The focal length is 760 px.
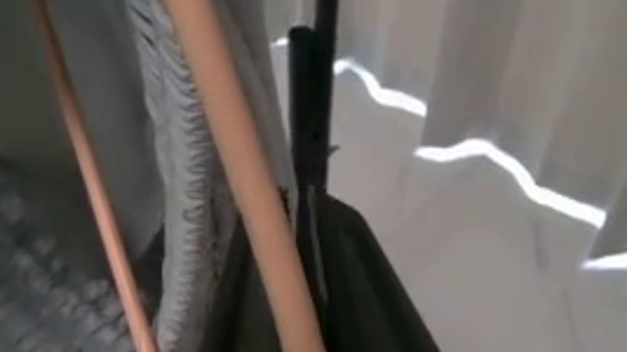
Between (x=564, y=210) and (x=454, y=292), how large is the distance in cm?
29.2

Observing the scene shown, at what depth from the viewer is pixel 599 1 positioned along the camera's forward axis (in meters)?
1.269

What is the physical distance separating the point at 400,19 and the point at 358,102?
0.222 m

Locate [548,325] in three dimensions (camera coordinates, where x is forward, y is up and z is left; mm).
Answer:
(1365, -263, -409)

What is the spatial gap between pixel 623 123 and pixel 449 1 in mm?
364

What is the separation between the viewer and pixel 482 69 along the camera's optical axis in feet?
4.901

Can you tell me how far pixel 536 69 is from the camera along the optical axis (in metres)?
1.431

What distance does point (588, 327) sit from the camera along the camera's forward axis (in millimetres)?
1362

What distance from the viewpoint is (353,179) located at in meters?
1.599

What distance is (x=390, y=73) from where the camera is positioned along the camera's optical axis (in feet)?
5.687

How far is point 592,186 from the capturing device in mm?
1468

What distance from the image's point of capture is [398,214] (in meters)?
1.535

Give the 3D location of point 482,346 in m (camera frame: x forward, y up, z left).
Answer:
(1.337, -0.297, -0.291)

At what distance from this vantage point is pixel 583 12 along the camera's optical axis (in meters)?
1.299

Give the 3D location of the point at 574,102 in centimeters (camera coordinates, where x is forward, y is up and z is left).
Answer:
(139.4, 12.9, -45.2)
